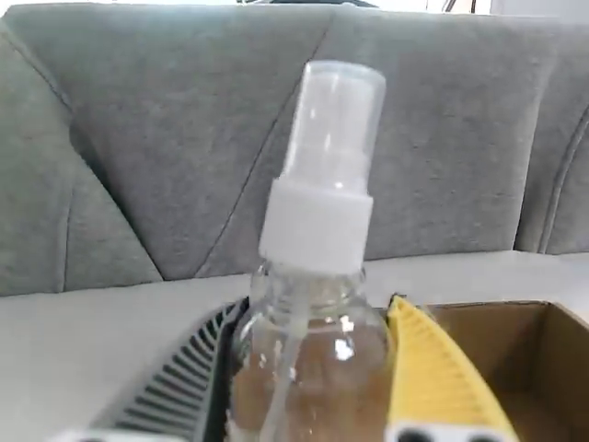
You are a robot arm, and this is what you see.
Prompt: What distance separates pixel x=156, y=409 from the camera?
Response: roughly 8.3 cm

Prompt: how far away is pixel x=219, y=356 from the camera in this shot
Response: roughly 9.8 cm

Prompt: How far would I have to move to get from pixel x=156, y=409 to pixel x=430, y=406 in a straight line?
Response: roughly 5.4 cm

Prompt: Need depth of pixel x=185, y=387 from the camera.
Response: roughly 8.9 cm

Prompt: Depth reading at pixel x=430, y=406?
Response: roughly 8.3 cm

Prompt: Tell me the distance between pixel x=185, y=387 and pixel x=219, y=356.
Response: roughly 1.2 cm

